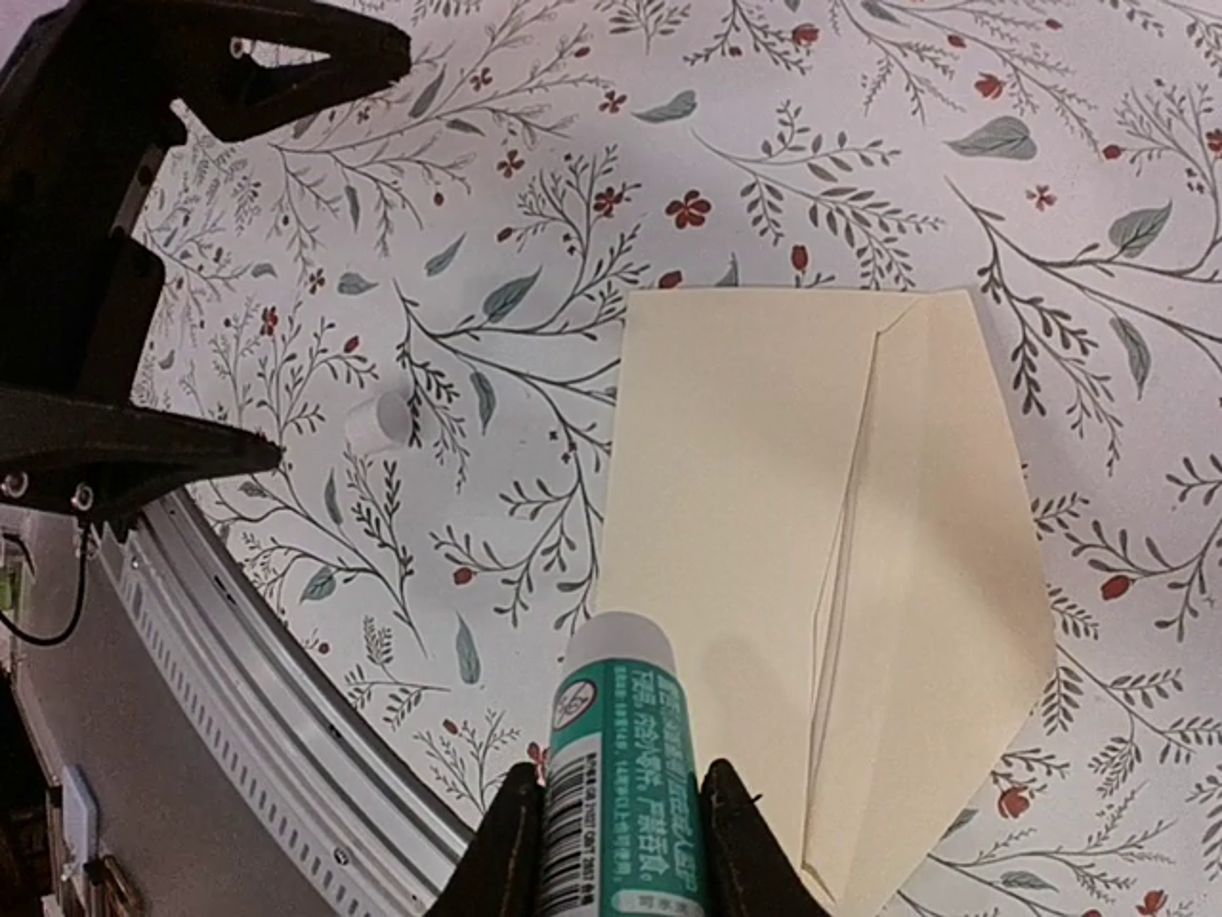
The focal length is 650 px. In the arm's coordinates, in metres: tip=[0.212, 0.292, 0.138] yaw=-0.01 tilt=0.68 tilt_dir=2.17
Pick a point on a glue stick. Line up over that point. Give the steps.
Glue stick: at (621, 803)
Going straight down, the gripper lands at: (622, 788)
Gap right in the image ≈ 0.009 m
Gap up in the image ≈ 0.007 m (measured parallel to the ground, though from here the point appears below the landing spot)
Image right, in the arm's axes = (cos(yaw), sin(yaw)) = (cos(-0.01), sin(-0.01)) = (1.000, -0.010)
Image up, in the arm's axes = (-sin(yaw), cos(yaw)) = (0.010, 1.000)
Move = gap right · image right + gap up · image up = 0.009 · (1.000, -0.010) + 0.007 · (0.010, 1.000) = (0.009, 0.007) m
Target = tip + move = (0.212, 0.292) + (0.009, 0.007) = (0.221, 0.299) m
Distance to move = √(0.009² + 0.007²) = 0.011 m
Lined up already (within 0.02 m)? 0.011 < 0.02, so yes
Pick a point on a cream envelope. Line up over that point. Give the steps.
Cream envelope: at (821, 530)
Going straight down, the gripper lands at: (622, 788)
Gap right in the image ≈ 0.015 m
Gap up in the image ≈ 0.037 m
Image right, in the arm's axes = (cos(yaw), sin(yaw)) = (cos(-0.01), sin(-0.01)) = (1.000, -0.010)
Image up, in the arm's axes = (-sin(yaw), cos(yaw)) = (0.010, 1.000)
Move = gap right · image right + gap up · image up = 0.015 · (1.000, -0.010) + 0.037 · (0.010, 1.000) = (0.015, 0.037) m
Target = tip + move = (0.212, 0.292) + (0.015, 0.037) = (0.227, 0.329) m
Distance to move = √(0.015² + 0.037²) = 0.040 m
Lined up already (within 0.02 m)? 0.040 ≥ 0.02, so no
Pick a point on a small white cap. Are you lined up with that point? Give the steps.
Small white cap: at (379, 421)
Going straight down, the gripper lands at: (622, 788)
Gap right in the image ≈ -0.162 m
Gap up in the image ≈ 0.086 m
Image right, in the arm's axes = (cos(yaw), sin(yaw)) = (cos(-0.01), sin(-0.01)) = (1.000, -0.010)
Image up, in the arm's axes = (-sin(yaw), cos(yaw)) = (0.010, 1.000)
Move = gap right · image right + gap up · image up = -0.162 · (1.000, -0.010) + 0.086 · (0.010, 1.000) = (-0.161, 0.088) m
Target = tip + move = (0.212, 0.292) + (-0.161, 0.088) = (0.051, 0.380) m
Distance to move = √((-0.161)² + 0.088²) = 0.183 m
Lined up (within 0.02 m)? 0.183 ≥ 0.02, so no
